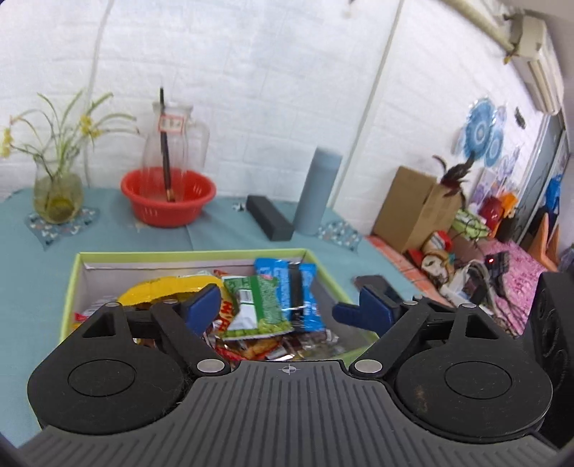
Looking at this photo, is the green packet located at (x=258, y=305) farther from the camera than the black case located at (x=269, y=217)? no
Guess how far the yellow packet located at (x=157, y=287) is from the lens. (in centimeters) 20.3 cm
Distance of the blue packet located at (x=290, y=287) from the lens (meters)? 0.258 m
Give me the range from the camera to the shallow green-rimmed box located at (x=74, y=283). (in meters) 0.177 m
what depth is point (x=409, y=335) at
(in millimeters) 74 mm
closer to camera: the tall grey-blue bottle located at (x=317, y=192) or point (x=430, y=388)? point (x=430, y=388)
